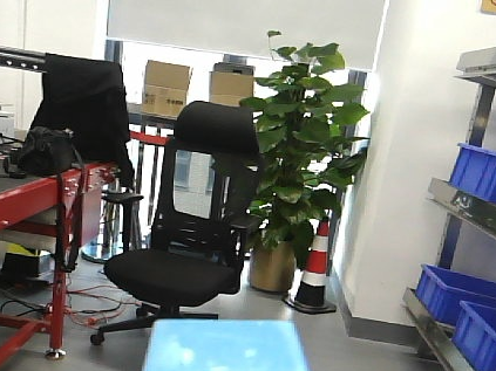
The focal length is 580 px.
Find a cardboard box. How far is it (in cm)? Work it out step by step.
Position in the image: (165, 81)
Edge pixels: (160, 115), (169, 63)
Size in pixels = sqrt((169 - 160)^2 + (115 - 63)^2) = 53 px
Real size ≈ 27.3 cm
Distance from the camera = focal length * real size / size in pixels = 580 * 27.3 / 53 = 298.8 cm
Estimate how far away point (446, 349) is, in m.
2.115
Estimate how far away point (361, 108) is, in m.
3.088
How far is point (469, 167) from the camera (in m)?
2.110
